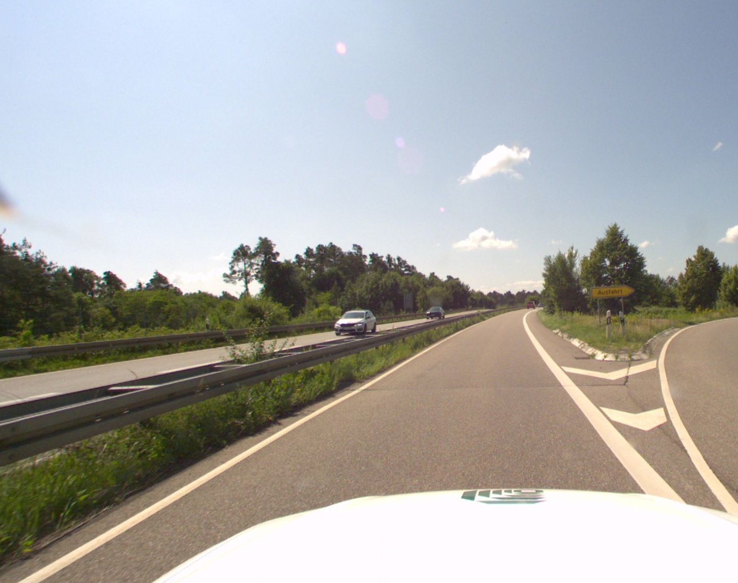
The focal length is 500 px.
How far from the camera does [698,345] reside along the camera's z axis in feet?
47.7

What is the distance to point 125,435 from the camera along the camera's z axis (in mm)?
5900

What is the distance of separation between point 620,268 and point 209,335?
23908 millimetres

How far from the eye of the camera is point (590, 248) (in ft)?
106

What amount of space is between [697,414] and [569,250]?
1537 inches

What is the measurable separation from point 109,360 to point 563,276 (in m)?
34.2

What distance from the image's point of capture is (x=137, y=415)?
18.7ft

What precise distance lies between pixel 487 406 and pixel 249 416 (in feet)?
10.8

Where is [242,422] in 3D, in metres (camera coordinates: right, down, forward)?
(-1.47, 1.61, 6.82)

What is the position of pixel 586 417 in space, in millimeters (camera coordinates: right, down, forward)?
(2901, 1677, 6202)

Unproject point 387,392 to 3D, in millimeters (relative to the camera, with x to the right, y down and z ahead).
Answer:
(419, 1858, 9489)

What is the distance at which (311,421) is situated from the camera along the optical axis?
24.1 ft

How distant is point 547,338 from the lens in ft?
68.2

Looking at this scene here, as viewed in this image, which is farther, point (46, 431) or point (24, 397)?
point (24, 397)

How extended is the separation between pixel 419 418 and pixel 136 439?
323 centimetres

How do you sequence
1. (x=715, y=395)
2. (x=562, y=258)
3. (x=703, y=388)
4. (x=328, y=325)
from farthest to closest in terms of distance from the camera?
(x=562, y=258)
(x=328, y=325)
(x=703, y=388)
(x=715, y=395)

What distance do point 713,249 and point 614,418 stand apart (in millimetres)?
66297

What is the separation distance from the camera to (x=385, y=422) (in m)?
6.91

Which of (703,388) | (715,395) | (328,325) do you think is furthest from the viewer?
(328,325)

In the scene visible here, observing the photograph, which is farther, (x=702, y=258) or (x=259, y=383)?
(x=702, y=258)

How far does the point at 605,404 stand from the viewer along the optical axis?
23.0 ft

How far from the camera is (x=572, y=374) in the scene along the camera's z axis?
1005cm

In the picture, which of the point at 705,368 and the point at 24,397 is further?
the point at 24,397
